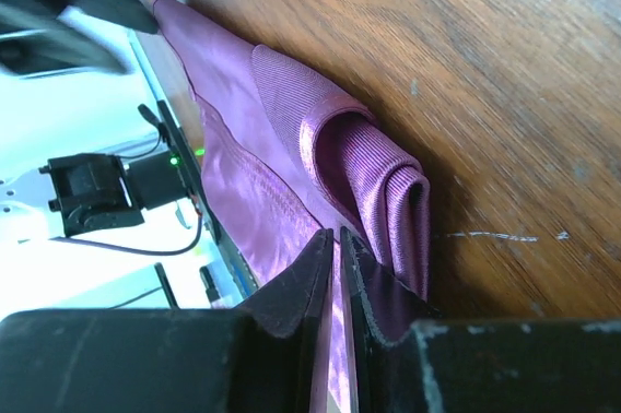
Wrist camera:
gap fingertips the cloth at pixel (278,116): 46 millimetres
